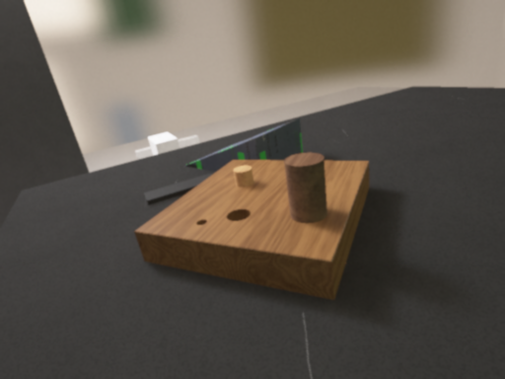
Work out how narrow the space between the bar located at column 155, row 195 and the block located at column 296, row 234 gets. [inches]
~0.8 inches
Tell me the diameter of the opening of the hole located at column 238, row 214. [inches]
~0.7 inches
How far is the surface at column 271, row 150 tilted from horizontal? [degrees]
~90 degrees
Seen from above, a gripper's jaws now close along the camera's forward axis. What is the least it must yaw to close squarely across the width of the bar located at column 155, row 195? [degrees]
~25 degrees
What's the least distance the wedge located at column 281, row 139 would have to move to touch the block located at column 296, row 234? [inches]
~0.3 inches
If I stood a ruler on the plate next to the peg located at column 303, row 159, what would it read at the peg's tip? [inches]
~1.5 inches
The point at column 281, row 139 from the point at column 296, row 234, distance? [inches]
~7.6 inches
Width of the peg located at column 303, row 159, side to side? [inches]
~0.9 inches
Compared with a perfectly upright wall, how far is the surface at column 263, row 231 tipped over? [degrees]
~90 degrees
